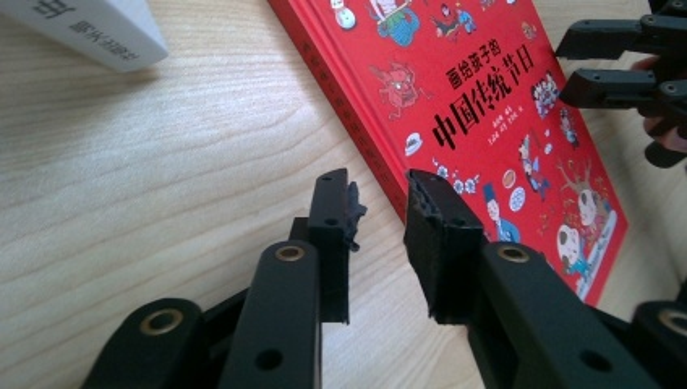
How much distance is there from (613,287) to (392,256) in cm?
22.1

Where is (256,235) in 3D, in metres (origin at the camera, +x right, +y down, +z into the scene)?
(-0.029, 0.014, 0.120)

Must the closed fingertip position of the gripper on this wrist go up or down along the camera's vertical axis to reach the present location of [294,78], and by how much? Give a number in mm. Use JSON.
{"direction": "up", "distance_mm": 46}

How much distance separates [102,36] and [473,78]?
0.160m

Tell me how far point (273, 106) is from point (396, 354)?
11.1 cm

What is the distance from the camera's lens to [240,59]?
124 millimetres

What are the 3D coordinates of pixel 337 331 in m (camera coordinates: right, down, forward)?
(-0.002, 0.052, 0.132)

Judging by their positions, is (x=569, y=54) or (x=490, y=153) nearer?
(x=490, y=153)

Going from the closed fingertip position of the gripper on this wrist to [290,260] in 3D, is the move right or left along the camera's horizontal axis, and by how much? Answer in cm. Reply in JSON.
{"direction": "left", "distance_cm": 2.0}

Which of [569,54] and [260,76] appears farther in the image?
[569,54]

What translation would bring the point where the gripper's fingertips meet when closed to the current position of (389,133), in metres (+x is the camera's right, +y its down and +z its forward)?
(0.009, -0.027, 0.032)

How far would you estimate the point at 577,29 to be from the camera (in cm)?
21.8

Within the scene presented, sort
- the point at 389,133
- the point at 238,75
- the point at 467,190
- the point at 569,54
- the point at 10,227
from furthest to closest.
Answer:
the point at 569,54, the point at 467,190, the point at 389,133, the point at 238,75, the point at 10,227

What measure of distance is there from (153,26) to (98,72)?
24 mm

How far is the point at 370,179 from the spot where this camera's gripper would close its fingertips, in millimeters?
39

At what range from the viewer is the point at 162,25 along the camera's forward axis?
0.111m

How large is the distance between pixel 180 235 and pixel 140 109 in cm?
4.0

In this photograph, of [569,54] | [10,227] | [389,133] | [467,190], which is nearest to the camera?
[10,227]

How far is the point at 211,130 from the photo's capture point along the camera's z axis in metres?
0.116

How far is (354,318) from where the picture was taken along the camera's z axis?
0.450 feet

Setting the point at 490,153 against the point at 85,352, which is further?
the point at 490,153

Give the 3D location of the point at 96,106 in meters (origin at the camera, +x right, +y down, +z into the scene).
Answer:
(-0.070, -0.025, 0.099)

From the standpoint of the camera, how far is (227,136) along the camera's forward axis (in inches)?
4.67

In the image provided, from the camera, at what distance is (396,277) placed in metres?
0.150

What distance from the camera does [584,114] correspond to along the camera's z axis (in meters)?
0.268

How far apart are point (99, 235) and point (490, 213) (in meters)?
0.160

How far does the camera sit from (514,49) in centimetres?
20.6
